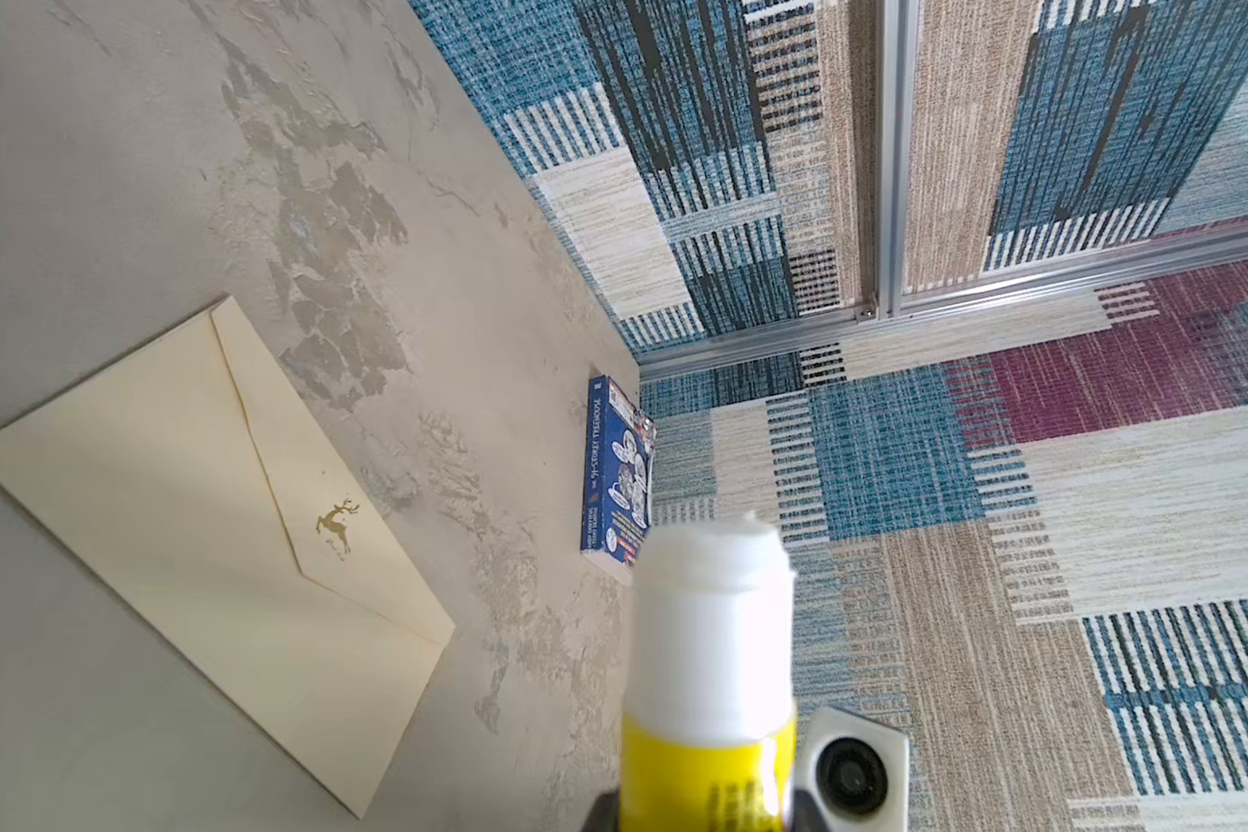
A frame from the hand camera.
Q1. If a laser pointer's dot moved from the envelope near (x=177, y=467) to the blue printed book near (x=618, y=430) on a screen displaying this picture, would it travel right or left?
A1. Right

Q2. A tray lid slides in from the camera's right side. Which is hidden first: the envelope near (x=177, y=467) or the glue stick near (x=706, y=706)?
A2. The glue stick

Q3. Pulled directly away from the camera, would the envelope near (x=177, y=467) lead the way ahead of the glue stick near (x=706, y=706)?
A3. Yes

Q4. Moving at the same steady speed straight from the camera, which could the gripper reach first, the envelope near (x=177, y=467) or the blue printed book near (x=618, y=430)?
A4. The envelope

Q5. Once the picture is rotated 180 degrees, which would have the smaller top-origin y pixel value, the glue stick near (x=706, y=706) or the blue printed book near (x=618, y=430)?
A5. The glue stick

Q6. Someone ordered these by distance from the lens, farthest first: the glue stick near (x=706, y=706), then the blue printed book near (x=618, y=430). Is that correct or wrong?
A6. Wrong

